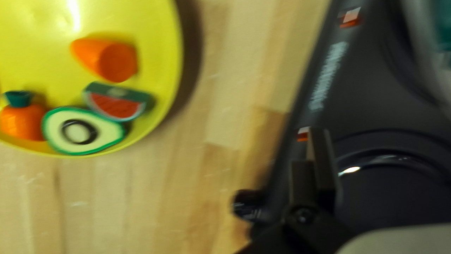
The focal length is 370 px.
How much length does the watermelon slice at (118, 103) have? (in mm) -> About 54 mm.
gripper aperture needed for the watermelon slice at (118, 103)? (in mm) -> About 30 mm.
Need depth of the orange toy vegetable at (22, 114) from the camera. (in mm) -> About 329 mm.
